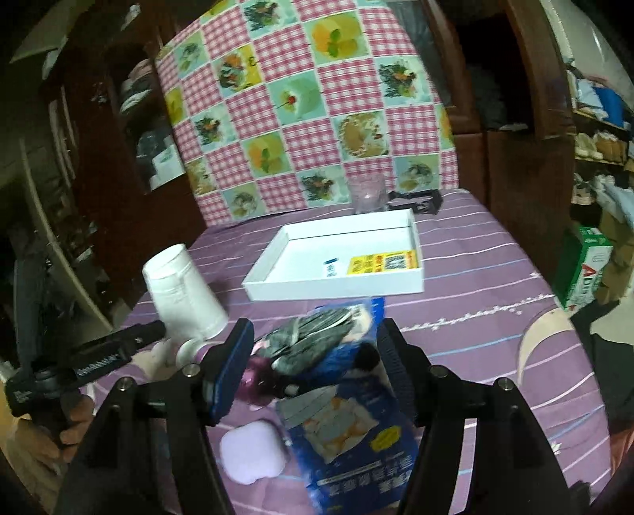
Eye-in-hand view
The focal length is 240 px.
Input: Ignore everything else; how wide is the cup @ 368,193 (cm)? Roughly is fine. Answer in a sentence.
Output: The cup @ 368,193 has a width of 7 cm.
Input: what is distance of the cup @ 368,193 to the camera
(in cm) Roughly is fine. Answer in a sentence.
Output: In this image, the depth of the cup @ 368,193 is roughly 46 cm.
